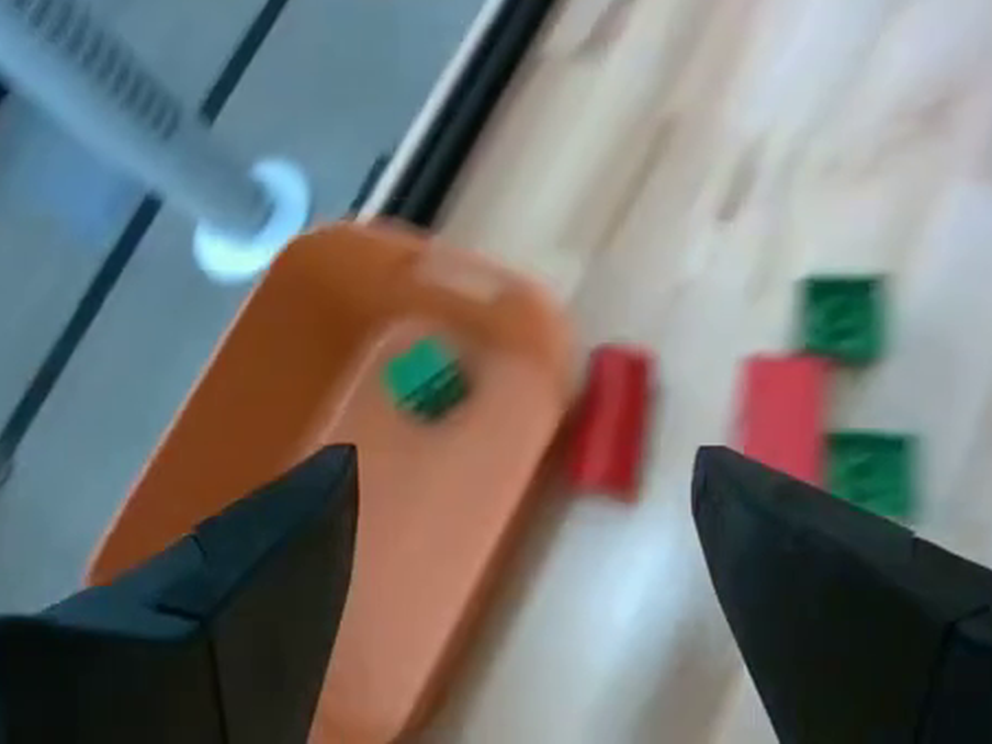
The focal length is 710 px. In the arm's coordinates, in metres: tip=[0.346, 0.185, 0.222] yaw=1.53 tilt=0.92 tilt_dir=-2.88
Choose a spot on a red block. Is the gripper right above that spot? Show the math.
Red block: pixel (782, 380)
Where the gripper would land: (688, 646)
Gap right in the picture ≈ 0.052 m
Gap up in the picture ≈ 0.090 m
Picture right, in the arm's axes = (cos(yaw), sin(yaw)) = (cos(1.53), sin(1.53)) = (0.041, 0.999)
Picture up, in the arm's axes = (-sin(yaw), cos(yaw)) = (-0.999, 0.041)
Move = gap right × picture right + gap up × picture up = 0.052 × (0.041, 0.999) + 0.090 × (-0.999, 0.041) = (-0.088, 0.056) m
Target = tip + move = (0.346, 0.185) + (-0.088, 0.056) = (0.258, 0.241) m
Distance to move = √((-0.088)² + 0.056²) = 0.104 m
Lined up (within 0.02 m)? 0.104 ≥ 0.02, so no
